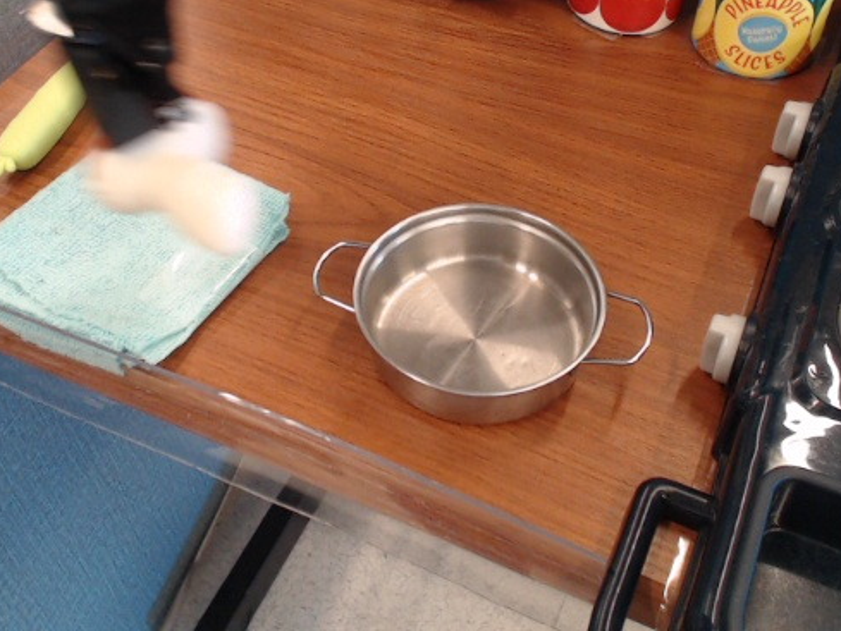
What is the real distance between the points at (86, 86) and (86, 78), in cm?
1.8
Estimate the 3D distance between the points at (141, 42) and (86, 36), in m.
0.054
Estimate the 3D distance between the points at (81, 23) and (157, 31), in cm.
5.1
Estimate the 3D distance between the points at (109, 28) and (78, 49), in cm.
2.8
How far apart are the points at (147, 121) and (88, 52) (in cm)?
4.4
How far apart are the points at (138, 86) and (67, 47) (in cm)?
3.8
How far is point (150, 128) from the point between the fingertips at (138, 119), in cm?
1.1
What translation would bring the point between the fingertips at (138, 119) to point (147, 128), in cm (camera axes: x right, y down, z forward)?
0.6, 0.4, -0.9
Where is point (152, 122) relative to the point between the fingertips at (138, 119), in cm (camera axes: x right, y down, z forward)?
0.8, 0.2, -0.9
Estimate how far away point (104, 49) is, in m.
0.343
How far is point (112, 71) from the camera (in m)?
0.349
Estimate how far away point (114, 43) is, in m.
0.343
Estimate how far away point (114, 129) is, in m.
0.370
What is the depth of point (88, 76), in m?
0.356
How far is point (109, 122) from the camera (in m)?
0.369
